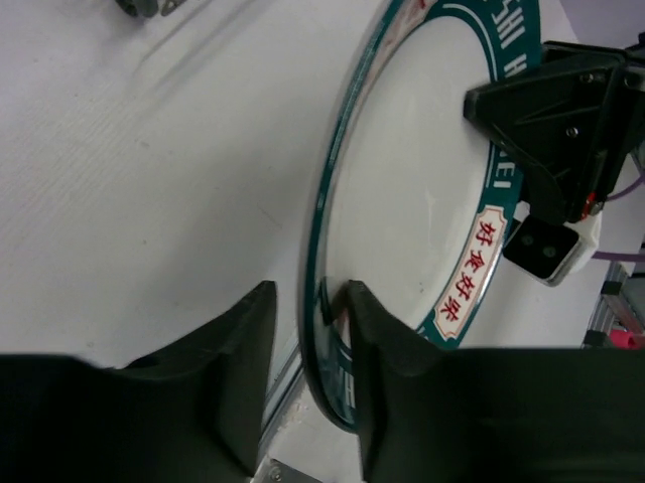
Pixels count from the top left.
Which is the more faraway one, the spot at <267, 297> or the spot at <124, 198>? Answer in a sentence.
Seen from the camera, of the spot at <267, 297> and the spot at <124, 198> the further one is the spot at <124, 198>.
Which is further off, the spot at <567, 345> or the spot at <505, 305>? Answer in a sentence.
Between the spot at <567, 345> and the spot at <505, 305>, the object deeper in the scene is the spot at <567, 345>.
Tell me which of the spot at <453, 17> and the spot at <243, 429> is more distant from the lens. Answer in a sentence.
Of the spot at <453, 17> and the spot at <243, 429>, the one farther from the camera is the spot at <453, 17>.
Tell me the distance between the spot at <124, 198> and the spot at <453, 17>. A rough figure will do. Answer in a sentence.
The actual distance between the spot at <124, 198> and the spot at <453, 17> is close to 26cm.
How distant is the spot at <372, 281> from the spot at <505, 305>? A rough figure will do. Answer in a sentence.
Measured in 3D, the distance from the spot at <505, 305> to the spot at <372, 281> is 48cm.
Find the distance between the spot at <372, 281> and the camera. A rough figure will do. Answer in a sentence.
In this image, the depth of the spot at <372, 281> is roughly 17cm.
